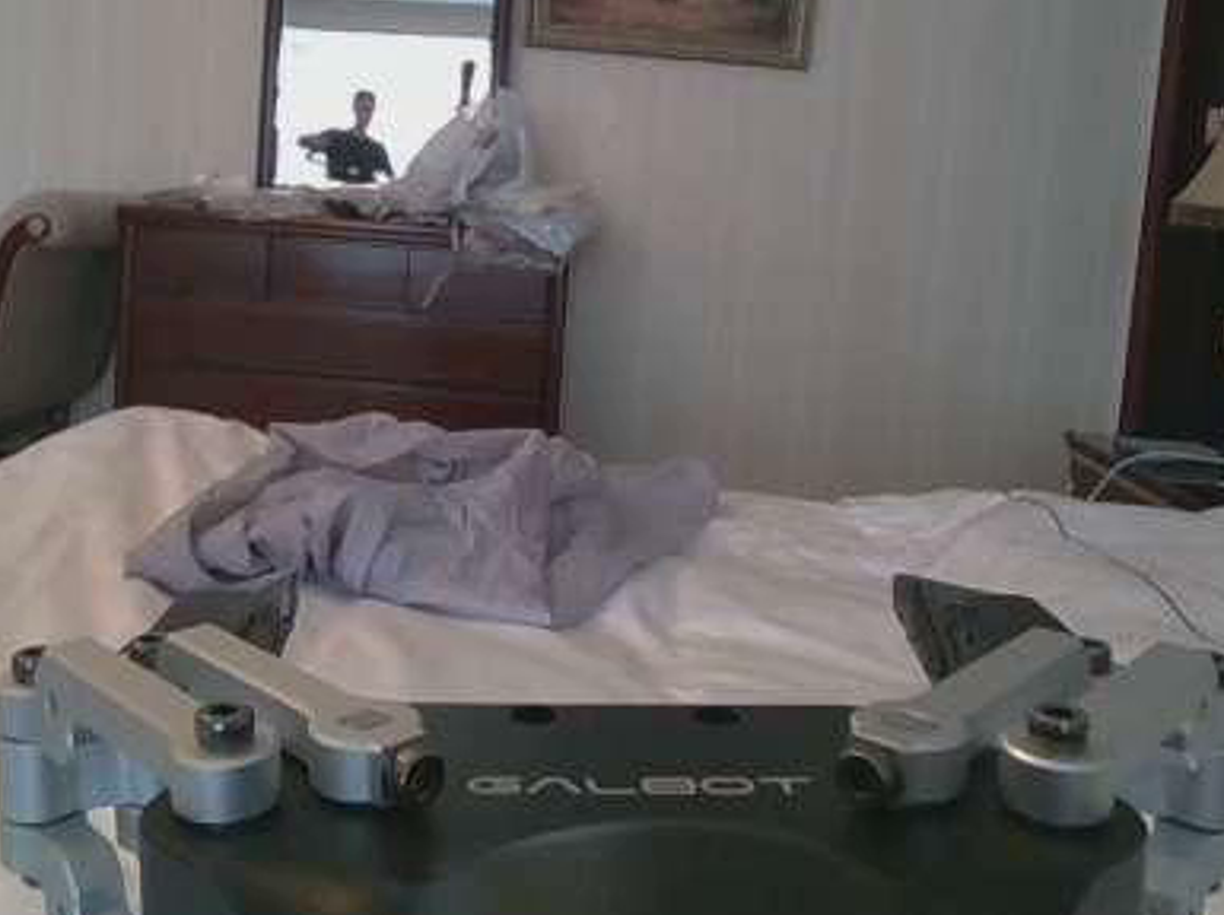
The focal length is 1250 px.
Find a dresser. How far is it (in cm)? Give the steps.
Location: (306, 319)
Opposite edges: (122, 308), (559, 340)
Apparent span = sqrt((559 - 122)**2 + (340 - 308)**2) = 438 px
Real span ~ 112.5 cm
Distance = focal length * real span / apparent span = 1250 * 112.5 / 438 = 321.1 cm
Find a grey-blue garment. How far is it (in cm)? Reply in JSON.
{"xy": [481, 522], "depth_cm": 115.4}
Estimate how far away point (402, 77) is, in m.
3.560
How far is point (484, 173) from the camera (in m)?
3.104
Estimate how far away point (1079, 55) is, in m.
3.427
